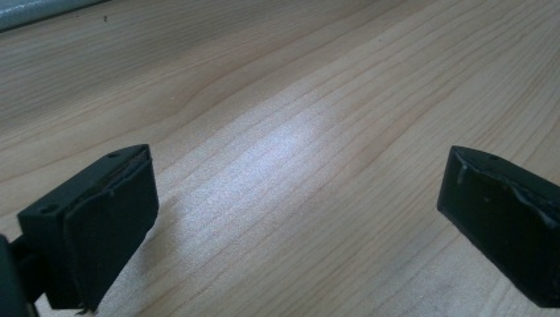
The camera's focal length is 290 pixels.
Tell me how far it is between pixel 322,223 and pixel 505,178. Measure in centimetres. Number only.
6.4
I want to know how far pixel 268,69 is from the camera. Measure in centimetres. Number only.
14.7
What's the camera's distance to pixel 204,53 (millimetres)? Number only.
145
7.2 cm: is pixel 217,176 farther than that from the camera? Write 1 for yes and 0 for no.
1
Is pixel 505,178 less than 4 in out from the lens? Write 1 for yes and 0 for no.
1
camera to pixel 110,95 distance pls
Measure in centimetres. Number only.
12.7
